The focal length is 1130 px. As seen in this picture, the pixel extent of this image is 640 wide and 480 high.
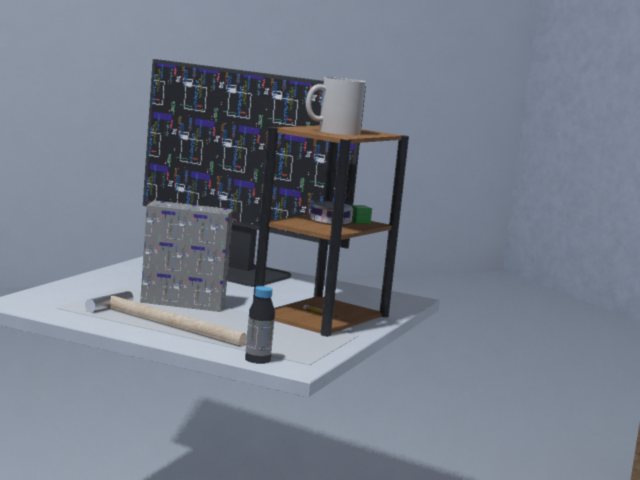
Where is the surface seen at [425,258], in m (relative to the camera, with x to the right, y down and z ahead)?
(0.577, 0.101, 6.171)

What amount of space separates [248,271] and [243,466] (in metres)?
0.904

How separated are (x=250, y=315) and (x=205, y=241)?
333 millimetres

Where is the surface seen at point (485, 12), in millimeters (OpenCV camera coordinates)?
(883, -1213, 6019)

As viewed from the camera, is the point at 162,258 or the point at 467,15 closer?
the point at 162,258

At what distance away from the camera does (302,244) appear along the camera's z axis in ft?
18.885

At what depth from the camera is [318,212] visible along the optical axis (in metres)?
2.271

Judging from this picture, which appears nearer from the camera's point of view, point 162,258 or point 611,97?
point 162,258

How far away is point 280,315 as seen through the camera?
226.7 centimetres

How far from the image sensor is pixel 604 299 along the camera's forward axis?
5.774 m

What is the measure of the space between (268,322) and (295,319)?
0.289m

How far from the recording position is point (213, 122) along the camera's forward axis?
2617 millimetres

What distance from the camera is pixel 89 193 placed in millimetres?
5128

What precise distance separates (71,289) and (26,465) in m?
1.021

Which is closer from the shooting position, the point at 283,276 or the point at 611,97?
the point at 283,276

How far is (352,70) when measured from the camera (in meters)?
5.684

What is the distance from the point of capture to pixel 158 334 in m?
2.090
